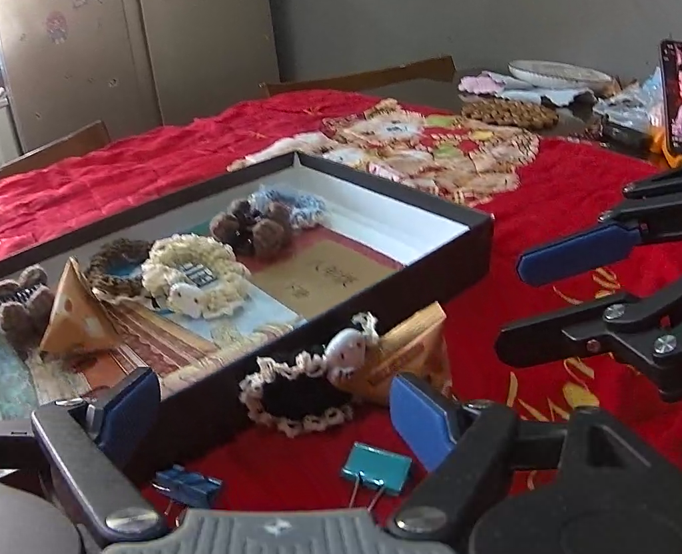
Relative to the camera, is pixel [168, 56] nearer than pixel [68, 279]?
no
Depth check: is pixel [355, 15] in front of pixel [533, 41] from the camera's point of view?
no
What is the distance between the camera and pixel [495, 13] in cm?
approx. 101.3 cm
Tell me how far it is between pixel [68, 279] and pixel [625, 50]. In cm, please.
approx. 102.3 cm
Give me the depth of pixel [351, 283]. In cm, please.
approx. 31.7 cm
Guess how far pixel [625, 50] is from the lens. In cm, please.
approx. 80.3 cm
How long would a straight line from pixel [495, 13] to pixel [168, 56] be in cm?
approx. 98.8 cm
